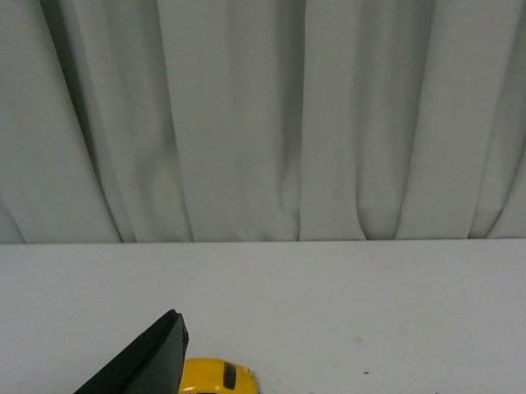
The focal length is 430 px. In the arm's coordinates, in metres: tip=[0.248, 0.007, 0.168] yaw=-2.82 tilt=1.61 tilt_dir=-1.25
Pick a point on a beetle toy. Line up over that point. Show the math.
Beetle toy: pixel (211, 389)
Where the gripper would land: below the image
Error right in the image ≈ -0.088 m
Error up in the image ≈ 0.163 m
Image right, in the arm's axes = (cos(yaw), sin(yaw)) = (cos(-2.82), sin(-2.82)) = (-0.949, -0.316)
Image up, in the arm's axes = (-sin(yaw), cos(yaw)) = (0.316, -0.949)
Move = error right · image right + error up · image up = -0.088 · (-0.949, -0.316) + 0.163 · (0.316, -0.949) = (0.135, -0.127) m
Target = tip + move = (0.248, 0.007) + (0.135, -0.127) = (0.383, -0.120) m
Distance to move = √(0.135² + (-0.127)²) = 0.185 m
Lined up to begin with (within 0.02 m)? 0.185 ≥ 0.02, so no
